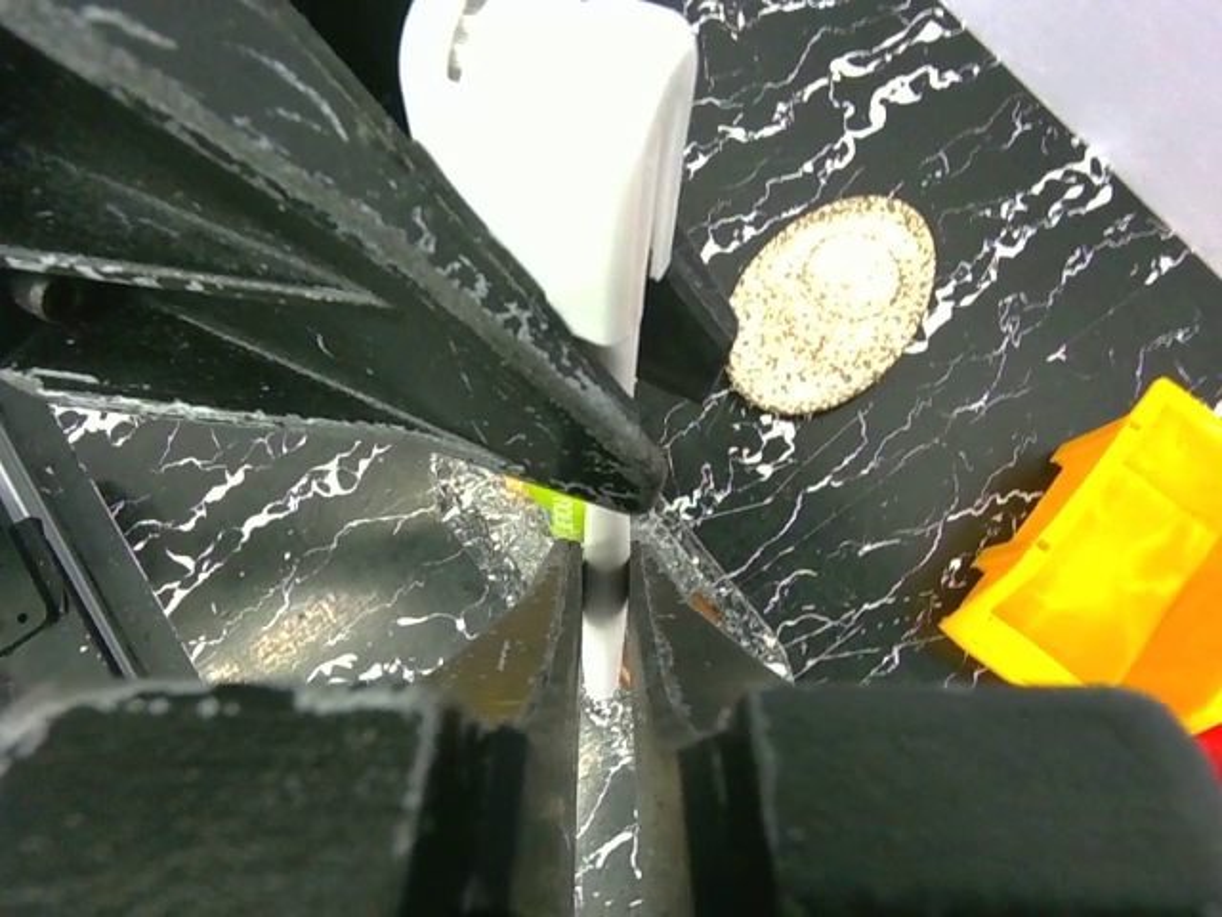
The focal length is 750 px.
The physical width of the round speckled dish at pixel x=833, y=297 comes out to 11 centimeters.
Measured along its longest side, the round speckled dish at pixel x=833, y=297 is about 18 centimeters.
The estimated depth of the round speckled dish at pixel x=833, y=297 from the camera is 50 centimeters.
